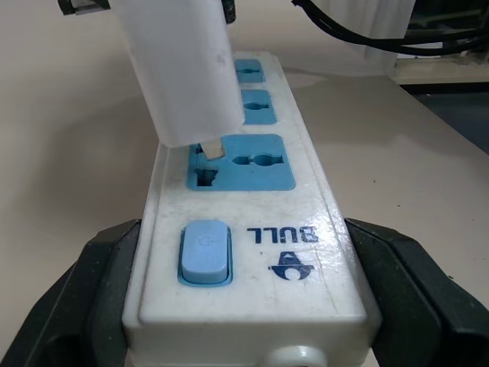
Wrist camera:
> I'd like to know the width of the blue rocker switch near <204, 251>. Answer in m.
0.012 m
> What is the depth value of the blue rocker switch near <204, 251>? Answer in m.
0.084 m
